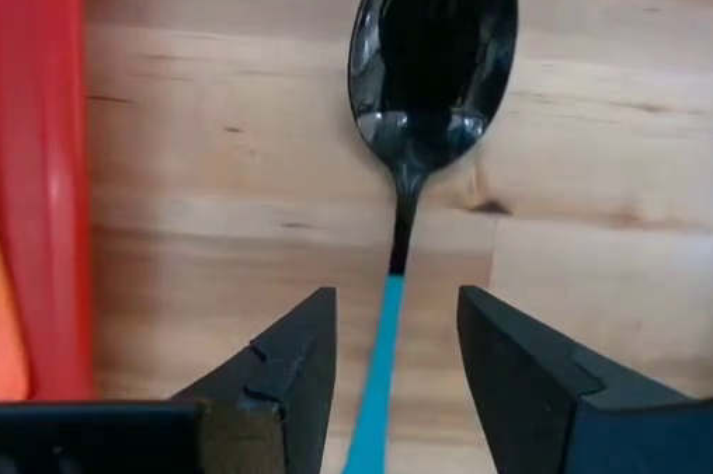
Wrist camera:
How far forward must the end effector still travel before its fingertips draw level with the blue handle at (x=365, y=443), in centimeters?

2.1 cm in the pointing direction.

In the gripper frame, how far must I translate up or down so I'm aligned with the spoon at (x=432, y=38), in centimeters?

Move the gripper 6.0 cm up.

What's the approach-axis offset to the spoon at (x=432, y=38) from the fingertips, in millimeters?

26 mm from the fingertips.

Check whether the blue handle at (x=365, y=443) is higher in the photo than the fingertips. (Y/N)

N.

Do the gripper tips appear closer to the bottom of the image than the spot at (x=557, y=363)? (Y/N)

N.

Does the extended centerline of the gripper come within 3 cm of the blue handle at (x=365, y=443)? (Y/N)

N

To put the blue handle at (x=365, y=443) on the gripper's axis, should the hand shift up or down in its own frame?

You'd move down.

